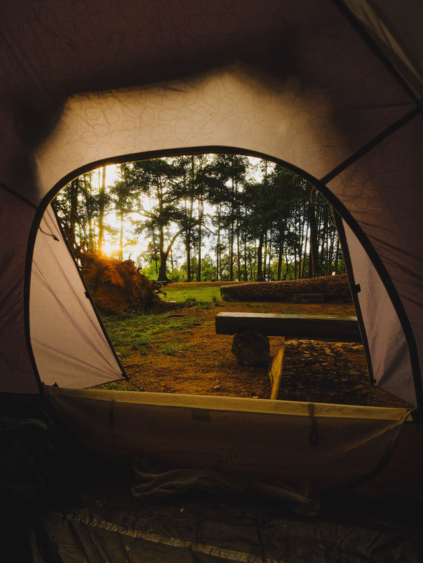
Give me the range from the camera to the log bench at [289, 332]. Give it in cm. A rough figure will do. 284
